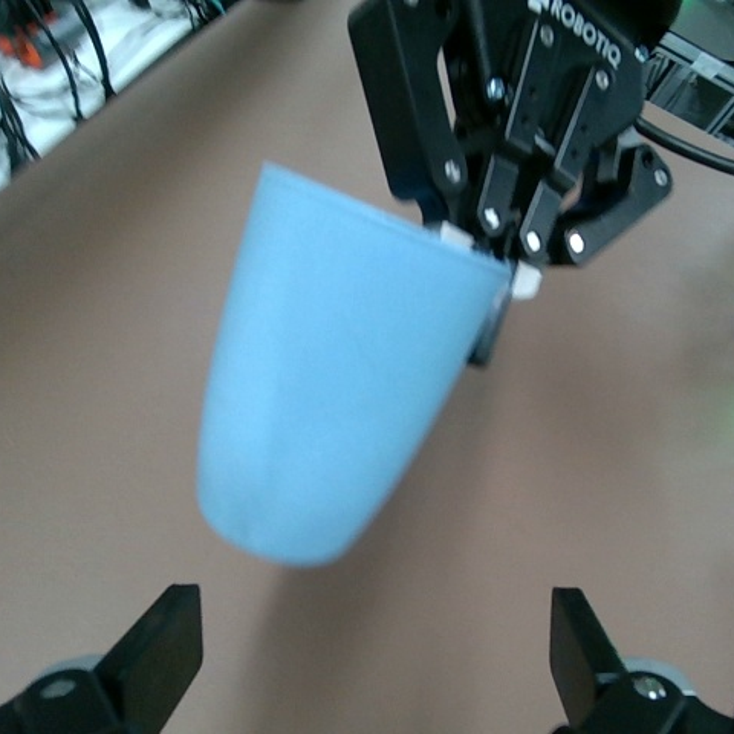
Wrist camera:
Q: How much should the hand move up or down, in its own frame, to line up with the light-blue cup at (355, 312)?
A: up by 0.079 m
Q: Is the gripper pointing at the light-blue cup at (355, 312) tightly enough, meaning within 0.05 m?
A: nope
